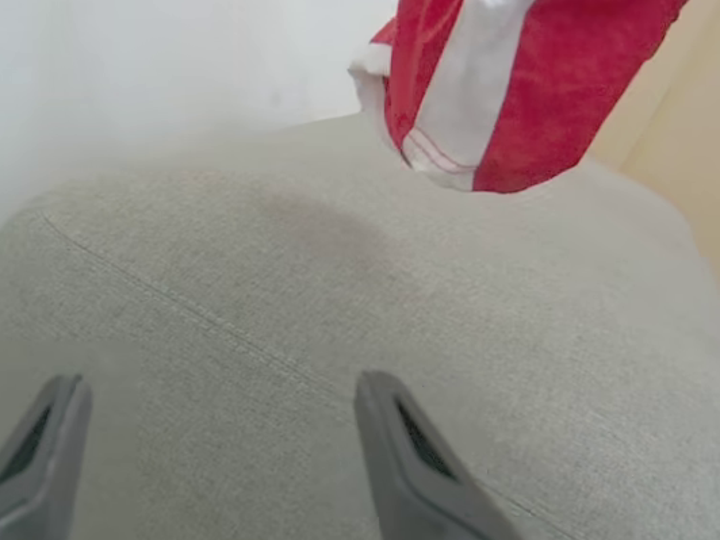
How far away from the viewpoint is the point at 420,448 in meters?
0.091

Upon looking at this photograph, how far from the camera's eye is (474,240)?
527mm

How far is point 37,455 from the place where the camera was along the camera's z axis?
0.264 ft

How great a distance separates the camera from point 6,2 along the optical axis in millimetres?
567

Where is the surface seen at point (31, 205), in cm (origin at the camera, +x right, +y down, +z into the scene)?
(-21.9, -4.6, 41.7)

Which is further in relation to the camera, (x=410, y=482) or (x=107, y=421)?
(x=107, y=421)

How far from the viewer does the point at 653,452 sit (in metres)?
0.391

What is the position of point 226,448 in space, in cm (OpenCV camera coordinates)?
(-7.1, 9.8, 34.9)

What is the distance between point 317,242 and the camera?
444 mm

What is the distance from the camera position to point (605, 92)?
12.22 inches

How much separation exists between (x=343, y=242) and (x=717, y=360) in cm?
29.3

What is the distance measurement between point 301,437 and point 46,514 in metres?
0.277

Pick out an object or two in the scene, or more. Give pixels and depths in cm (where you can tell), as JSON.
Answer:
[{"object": "hanging garment", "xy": [531, 2], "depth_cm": 29.4}, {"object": "sofa", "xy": [432, 395]}]

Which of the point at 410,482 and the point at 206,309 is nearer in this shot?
the point at 410,482

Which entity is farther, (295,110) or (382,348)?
(295,110)

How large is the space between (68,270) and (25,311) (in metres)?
0.040

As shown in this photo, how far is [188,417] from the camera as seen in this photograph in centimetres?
35.3

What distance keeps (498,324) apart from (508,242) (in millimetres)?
126
